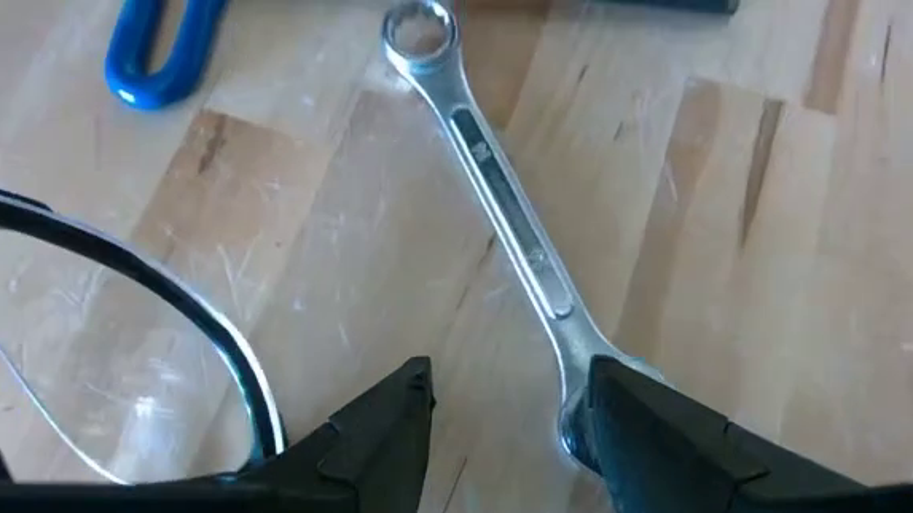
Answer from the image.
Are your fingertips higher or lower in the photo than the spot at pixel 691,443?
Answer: The fingertips are higher in the photo.
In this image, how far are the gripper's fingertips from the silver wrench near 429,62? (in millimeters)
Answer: I'd put it at 95 mm.
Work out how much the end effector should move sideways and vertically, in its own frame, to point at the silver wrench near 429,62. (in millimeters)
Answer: You'd move 22 mm to the left and 66 mm up.
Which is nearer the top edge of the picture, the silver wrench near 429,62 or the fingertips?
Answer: The silver wrench near 429,62 is nearer the top of the picture than the fingertips.
